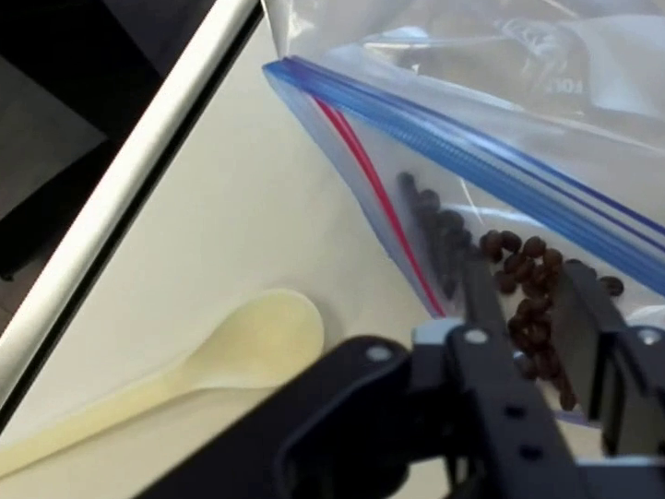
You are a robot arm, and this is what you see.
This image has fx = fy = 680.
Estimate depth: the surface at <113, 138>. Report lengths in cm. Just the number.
89.1

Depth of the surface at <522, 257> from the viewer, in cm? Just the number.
27.1

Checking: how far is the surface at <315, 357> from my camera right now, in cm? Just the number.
27.1

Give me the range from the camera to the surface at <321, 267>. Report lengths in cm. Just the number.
28.4

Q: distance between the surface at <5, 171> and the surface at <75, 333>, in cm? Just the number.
105.1

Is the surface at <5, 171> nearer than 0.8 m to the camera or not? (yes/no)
no

